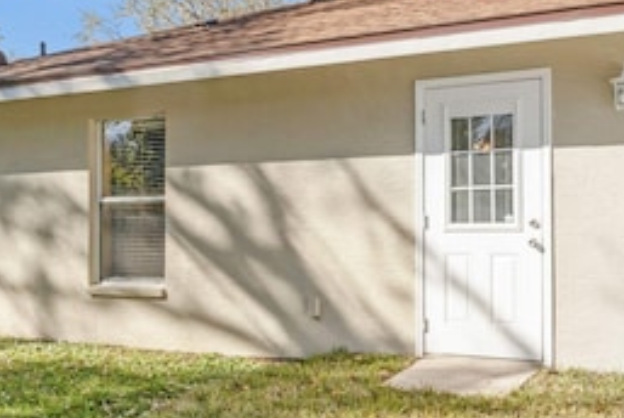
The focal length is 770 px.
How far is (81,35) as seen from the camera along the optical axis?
973 inches

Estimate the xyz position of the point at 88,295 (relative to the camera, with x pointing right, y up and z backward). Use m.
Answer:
(-2.18, -0.86, -7.73)

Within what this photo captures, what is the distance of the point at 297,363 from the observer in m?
6.28

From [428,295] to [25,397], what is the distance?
9.92 ft

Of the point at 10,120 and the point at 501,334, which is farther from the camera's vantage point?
the point at 10,120

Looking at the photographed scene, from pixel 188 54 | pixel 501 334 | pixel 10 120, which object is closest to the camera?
pixel 501 334

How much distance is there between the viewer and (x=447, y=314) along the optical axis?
235 inches

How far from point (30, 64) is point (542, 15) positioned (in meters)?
6.27

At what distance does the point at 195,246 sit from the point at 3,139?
258 cm

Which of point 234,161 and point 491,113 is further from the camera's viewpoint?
point 234,161

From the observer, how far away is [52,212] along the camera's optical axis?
790 cm

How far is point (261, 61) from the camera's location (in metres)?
6.23

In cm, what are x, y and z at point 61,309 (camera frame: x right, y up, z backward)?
(-248, -102, -787)

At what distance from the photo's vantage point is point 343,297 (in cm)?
645

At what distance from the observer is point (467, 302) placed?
19.4 feet

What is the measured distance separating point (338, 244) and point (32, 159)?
350 centimetres

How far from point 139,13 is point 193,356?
18438mm

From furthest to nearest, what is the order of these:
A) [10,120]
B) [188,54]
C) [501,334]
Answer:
1. [10,120]
2. [188,54]
3. [501,334]

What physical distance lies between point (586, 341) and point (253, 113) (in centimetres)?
339

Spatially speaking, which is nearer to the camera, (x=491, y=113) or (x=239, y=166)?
(x=491, y=113)

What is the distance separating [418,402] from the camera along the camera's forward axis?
15.5 feet

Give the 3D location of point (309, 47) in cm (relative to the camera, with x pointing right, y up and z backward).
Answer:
(0, 124, -605)

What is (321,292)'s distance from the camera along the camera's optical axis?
21.5 feet
